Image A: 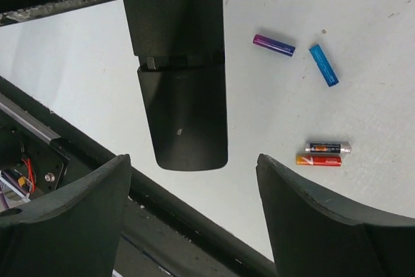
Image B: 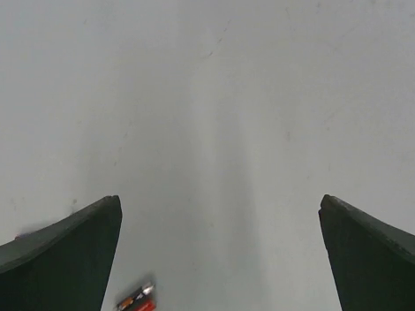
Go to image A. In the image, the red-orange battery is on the right.
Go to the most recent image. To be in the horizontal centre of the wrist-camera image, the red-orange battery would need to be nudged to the right.
